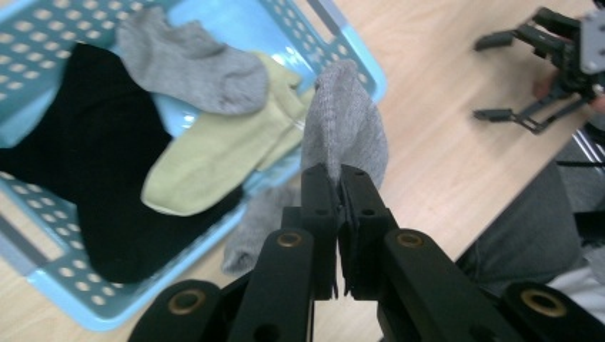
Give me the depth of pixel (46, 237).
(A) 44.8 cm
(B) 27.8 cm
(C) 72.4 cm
B
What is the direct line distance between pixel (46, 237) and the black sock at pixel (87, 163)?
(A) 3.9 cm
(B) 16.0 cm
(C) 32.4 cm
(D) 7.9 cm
D
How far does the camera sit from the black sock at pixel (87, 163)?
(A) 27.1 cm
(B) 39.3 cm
A
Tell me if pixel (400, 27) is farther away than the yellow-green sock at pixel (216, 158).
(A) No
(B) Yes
B
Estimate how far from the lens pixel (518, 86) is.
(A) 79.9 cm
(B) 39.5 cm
B
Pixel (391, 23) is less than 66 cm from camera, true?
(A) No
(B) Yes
B
